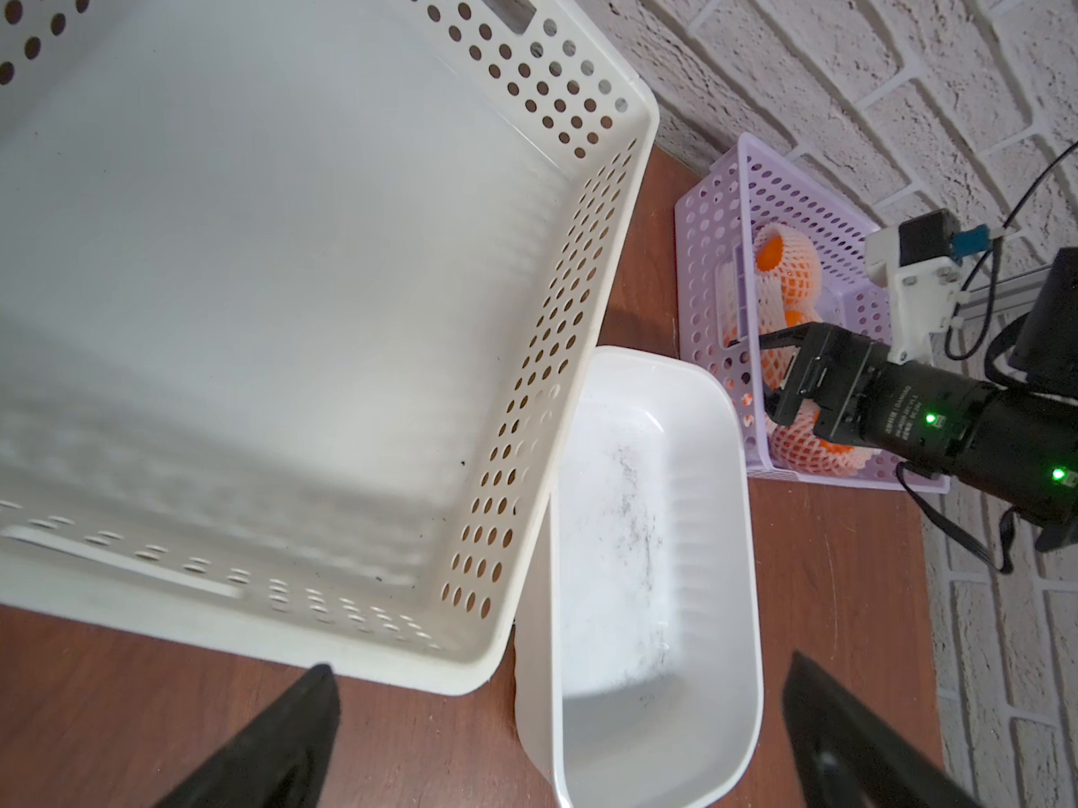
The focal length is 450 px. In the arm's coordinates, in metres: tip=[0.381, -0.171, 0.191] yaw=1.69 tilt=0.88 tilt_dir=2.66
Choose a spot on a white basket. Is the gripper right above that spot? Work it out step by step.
White basket: at (280, 223)
Going straight down, the gripper lands at: (378, 587)
Offset right in the picture ≈ -0.063 m
Offset up in the picture ≈ 0.176 m
Picture right, in the arm's axes = (cos(yaw), sin(yaw)) = (cos(1.69), sin(1.69)) = (-0.119, 0.993)
Picture up, in the arm's axes = (-sin(yaw), cos(yaw)) = (-0.993, -0.119)
Move = offset right × picture right + offset up × picture up = -0.063 × (-0.119, 0.993) + 0.176 × (-0.993, -0.119) = (-0.167, -0.084) m
Goal = tip + move = (0.381, -0.171) + (-0.167, -0.084) = (0.214, -0.255) m
Distance to move = √((-0.167)² + (-0.084)²) = 0.187 m
Lined up (within 0.02 m)? 0.187 ≥ 0.02, so no
